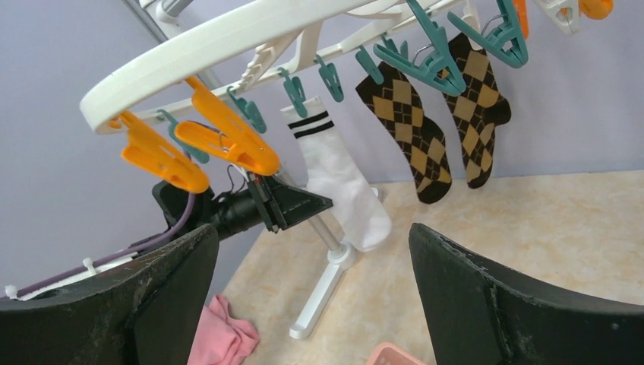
Question: distance from camera to point (x=298, y=138)?
Answer: 50.2 cm

Question: For this image, determine the depth of point (x=355, y=314).
Answer: 59.3 cm

Question: Taking point (x=450, y=174) as the closer one, how much farther is point (x=132, y=238)?
Answer: 10.2 cm

Question: In the actual world, point (x=298, y=138) is how far from point (x=612, y=188)?
Answer: 49.8 cm

Question: What distance is there between point (x=355, y=314) and point (x=184, y=268)?
Answer: 53.7 cm

Question: Which is more close to camera, point (x=612, y=188) or point (x=184, y=268)?
Answer: Point (x=184, y=268)

Question: Can you tell how far point (x=164, y=237) is from the camera?
Answer: 43.4 cm

